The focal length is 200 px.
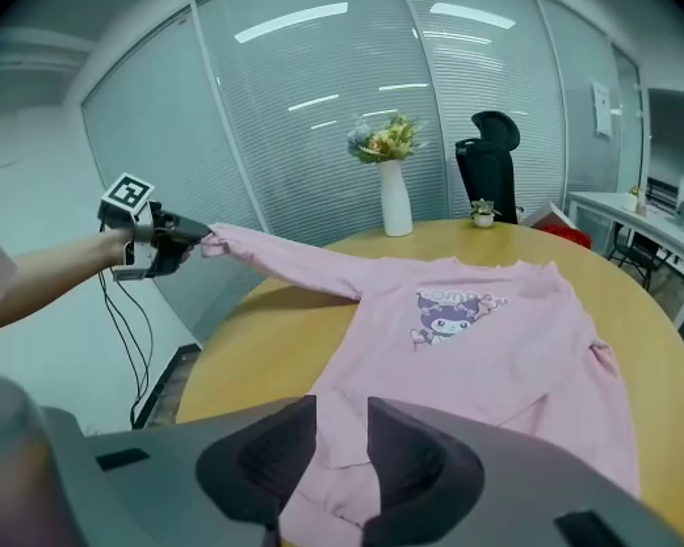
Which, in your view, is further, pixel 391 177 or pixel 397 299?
pixel 391 177

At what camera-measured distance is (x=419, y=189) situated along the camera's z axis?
1.060 metres

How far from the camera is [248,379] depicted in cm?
25.4

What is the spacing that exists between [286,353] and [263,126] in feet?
3.643

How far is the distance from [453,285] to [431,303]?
0.070 m

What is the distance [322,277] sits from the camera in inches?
14.48

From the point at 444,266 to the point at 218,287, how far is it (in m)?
1.382

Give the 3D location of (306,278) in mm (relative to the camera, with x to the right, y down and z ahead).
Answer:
(-66, 9, 365)

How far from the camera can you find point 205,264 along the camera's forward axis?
1168 mm

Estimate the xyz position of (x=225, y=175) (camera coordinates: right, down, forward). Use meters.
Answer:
(-0.633, -0.554, 0.961)

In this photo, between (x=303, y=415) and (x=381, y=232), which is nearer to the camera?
(x=303, y=415)

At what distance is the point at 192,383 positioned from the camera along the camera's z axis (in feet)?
0.874

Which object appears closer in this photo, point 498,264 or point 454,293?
point 454,293

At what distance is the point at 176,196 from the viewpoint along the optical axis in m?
0.971

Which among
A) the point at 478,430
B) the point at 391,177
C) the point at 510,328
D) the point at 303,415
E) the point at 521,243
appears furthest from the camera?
the point at 391,177

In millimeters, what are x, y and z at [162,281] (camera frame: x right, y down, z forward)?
(-1356, 17, 1199)

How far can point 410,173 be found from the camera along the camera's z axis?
102.2 cm

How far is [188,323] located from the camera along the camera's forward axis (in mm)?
1382

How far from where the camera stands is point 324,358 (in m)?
0.261

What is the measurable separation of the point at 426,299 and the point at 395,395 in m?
0.178

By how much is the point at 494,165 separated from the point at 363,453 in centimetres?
92.7

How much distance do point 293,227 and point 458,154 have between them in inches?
38.44

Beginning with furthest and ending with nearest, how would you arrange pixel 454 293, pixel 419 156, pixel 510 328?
pixel 419 156
pixel 454 293
pixel 510 328
